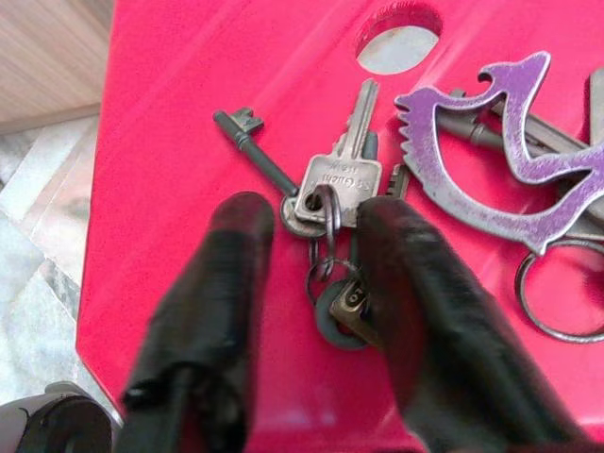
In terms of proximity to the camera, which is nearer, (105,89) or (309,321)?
(309,321)

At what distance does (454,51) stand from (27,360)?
2.610 ft

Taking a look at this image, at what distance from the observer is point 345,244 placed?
0.353ft

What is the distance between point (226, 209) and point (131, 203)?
62mm

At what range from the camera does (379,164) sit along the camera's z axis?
0.110m

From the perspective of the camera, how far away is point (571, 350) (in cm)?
8.7

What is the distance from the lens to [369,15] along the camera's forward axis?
5.45 inches

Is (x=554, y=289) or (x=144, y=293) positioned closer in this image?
(x=554, y=289)

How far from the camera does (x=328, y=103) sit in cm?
13.2

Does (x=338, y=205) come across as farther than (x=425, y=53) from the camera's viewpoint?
No

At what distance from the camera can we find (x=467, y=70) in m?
0.119

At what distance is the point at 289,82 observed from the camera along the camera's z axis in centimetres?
13.9

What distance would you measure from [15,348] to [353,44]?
799mm

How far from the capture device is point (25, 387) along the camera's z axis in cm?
63.1

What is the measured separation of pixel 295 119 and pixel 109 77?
0.316 ft

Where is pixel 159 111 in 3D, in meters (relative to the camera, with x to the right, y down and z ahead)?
(-0.057, -0.044, 0.154)

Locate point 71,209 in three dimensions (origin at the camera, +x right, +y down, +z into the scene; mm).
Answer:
(-454, -22, 752)
